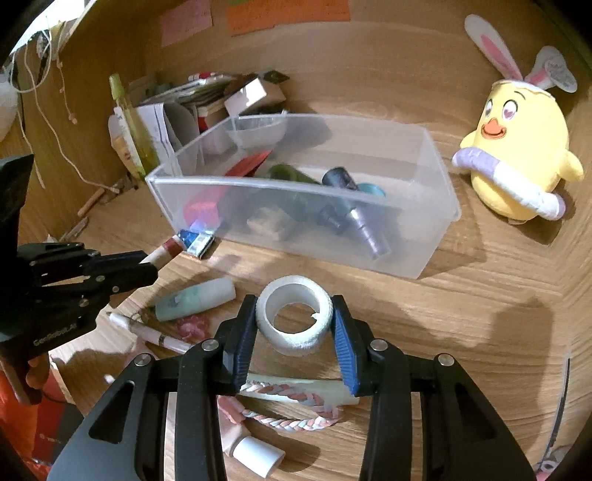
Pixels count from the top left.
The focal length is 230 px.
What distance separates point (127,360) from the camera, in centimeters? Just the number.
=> 13.7
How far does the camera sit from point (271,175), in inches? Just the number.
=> 8.4
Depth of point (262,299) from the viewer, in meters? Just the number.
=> 0.110
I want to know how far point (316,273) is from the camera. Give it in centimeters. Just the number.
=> 18.4
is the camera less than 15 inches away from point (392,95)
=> yep
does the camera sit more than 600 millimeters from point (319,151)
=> nope
